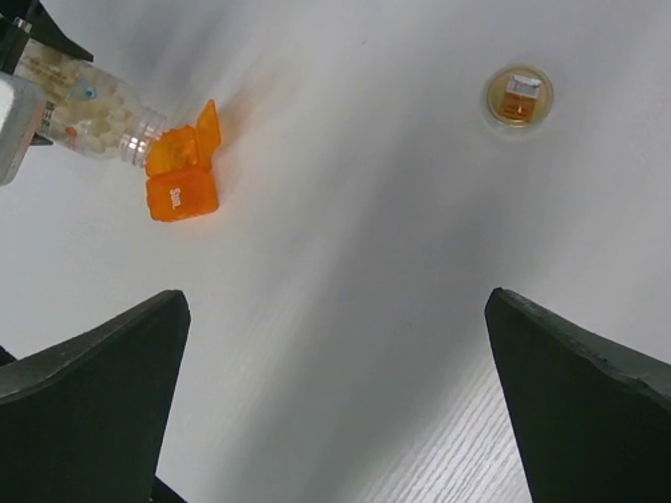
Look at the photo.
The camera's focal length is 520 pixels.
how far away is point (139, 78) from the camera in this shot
37.1 cm.
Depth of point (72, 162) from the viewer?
37.7 cm.
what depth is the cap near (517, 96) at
30.1 cm.
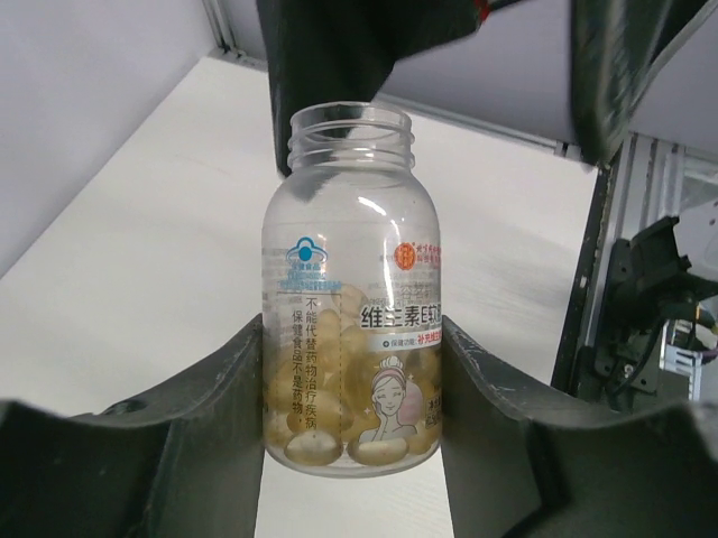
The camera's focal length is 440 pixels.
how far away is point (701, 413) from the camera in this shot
3.4 cm.
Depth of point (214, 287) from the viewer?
57.0 cm.
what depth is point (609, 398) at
49.0 cm.
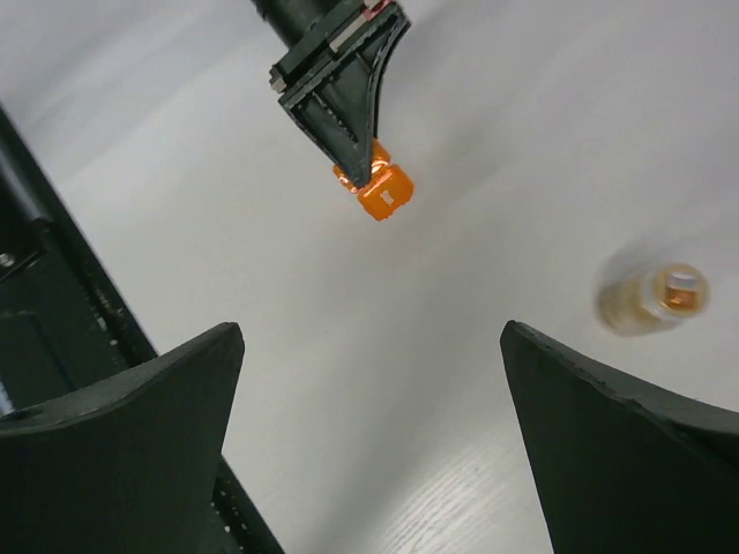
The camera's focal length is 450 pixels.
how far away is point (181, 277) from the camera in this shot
46.1 cm.
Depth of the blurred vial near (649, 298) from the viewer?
32.3 cm.
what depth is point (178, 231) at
47.3 cm.
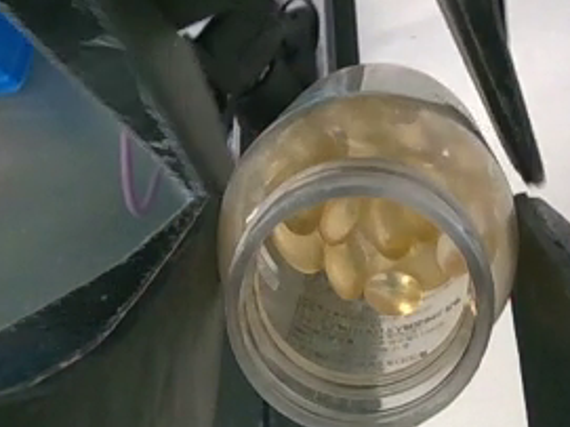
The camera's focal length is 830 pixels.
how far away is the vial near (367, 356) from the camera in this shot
13.5 cm.
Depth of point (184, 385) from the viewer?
10.8 cm.
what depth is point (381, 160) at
12.6 cm.
